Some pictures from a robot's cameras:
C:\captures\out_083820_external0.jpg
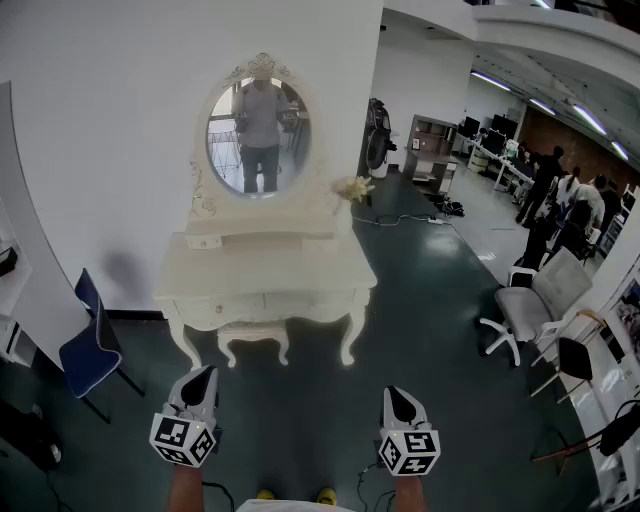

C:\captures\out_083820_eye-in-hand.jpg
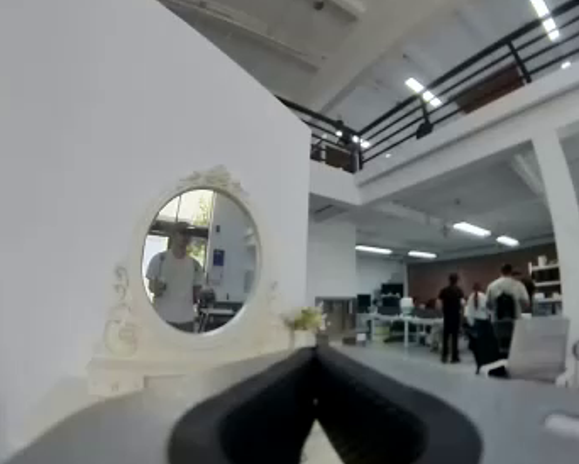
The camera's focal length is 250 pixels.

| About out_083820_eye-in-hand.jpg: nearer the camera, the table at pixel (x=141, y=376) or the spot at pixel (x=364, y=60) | table at pixel (x=141, y=376) |
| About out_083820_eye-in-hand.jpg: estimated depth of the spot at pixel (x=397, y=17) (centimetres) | 304 |
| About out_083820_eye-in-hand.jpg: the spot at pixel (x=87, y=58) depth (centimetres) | 76 |
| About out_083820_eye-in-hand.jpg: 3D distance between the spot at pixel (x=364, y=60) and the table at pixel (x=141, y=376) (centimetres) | 476 |
